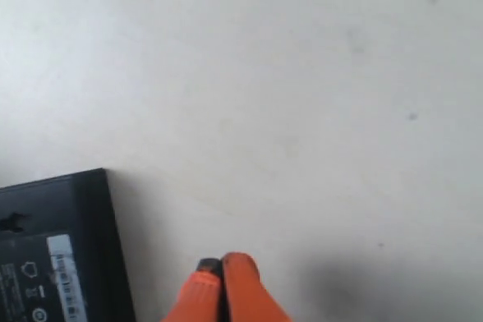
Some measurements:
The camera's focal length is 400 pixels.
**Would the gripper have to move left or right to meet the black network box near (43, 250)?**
Left

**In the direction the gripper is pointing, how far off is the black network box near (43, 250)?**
3.4 centimeters

